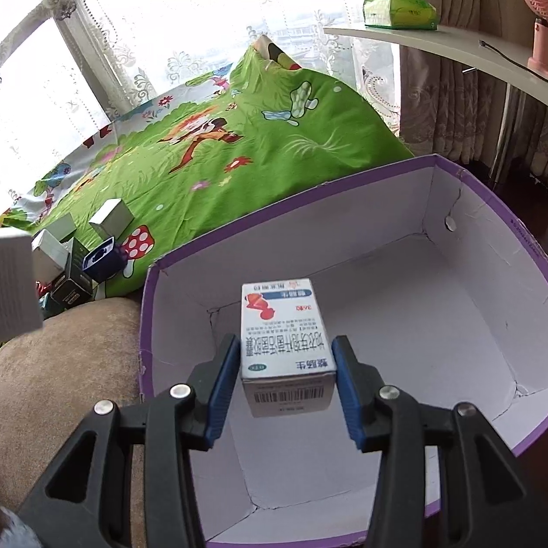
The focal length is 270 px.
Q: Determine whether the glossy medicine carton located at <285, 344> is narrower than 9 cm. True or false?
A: true
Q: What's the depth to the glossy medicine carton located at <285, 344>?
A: Approximately 11.1 cm.
